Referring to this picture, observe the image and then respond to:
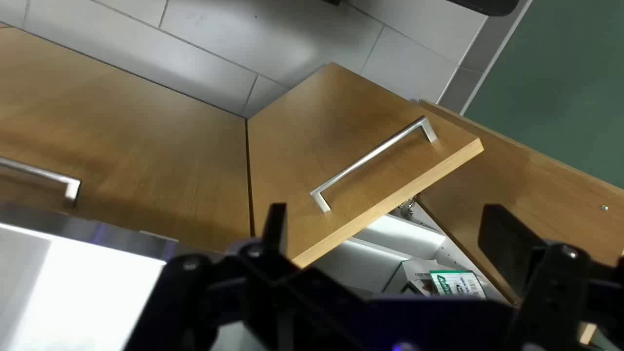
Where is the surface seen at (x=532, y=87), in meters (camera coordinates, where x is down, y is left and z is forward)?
(-0.236, -0.570, 0.938)

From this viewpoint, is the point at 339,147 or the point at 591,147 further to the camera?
the point at 591,147

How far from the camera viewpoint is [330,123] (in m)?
0.672

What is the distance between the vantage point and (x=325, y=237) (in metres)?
0.416

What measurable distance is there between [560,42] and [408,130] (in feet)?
2.442

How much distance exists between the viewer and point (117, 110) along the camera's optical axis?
2.344 feet

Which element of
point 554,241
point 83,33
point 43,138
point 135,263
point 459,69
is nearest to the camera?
point 135,263

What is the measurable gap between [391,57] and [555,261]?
116.7cm

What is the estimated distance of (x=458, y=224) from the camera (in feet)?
3.070

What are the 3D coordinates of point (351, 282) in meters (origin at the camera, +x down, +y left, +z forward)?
(0.215, -0.075, 0.730)

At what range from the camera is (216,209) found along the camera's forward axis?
532mm

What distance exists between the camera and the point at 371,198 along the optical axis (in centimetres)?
42.4

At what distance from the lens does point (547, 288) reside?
0.297ft

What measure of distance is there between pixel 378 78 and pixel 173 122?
2.299 feet

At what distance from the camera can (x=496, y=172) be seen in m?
0.800

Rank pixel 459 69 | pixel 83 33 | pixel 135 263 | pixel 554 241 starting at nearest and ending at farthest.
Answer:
pixel 135 263, pixel 554 241, pixel 83 33, pixel 459 69

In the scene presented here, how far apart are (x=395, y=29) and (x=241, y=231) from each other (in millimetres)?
917

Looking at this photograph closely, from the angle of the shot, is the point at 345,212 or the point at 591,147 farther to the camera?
the point at 591,147

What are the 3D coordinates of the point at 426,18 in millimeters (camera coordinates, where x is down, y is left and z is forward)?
(-510, -359, 1148)

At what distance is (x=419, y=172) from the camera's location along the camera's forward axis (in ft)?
1.344

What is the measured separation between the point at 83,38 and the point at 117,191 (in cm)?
77.9

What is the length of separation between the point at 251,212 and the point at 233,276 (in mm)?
467

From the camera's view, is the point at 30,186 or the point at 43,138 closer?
the point at 30,186
